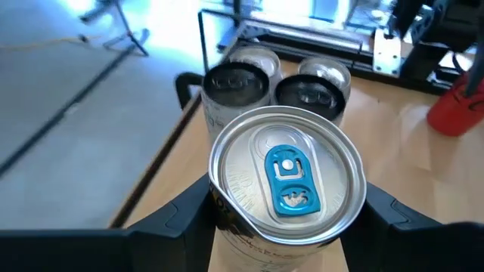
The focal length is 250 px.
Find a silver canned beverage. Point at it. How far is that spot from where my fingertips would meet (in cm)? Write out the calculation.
Where the fingertips would meet: pixel (266, 181), depth ≈ 11.0 cm
Silver canned beverage: pixel (288, 182), depth ≈ 7.9 cm
Ahead = object depth - fingertip depth = 7.9 - 11.0 = -3.1 cm
Right of the fingertips ≈ 0.4 cm
Down from the fingertips ≈ -0.5 cm
Straight-line distance = √(ahead² + right² + down²) = √((-3.1)² + 0.4² + (-0.5)²) = 3.2 cm
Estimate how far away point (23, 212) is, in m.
1.127
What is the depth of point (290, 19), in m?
0.627
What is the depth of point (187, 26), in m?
2.178
